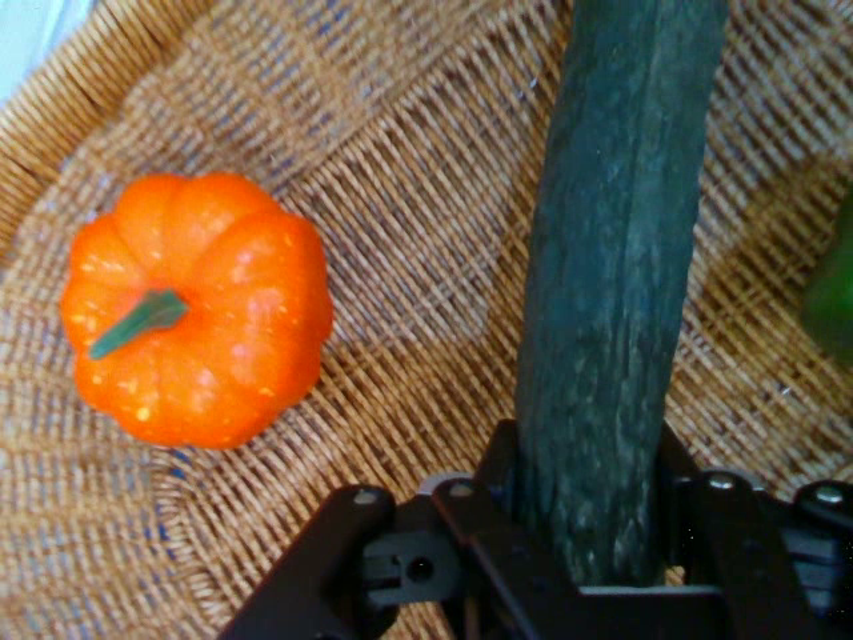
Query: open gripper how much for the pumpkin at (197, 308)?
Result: About 7.4 cm, judging by the image.
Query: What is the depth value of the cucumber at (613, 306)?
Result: I'd say 14.9 cm.
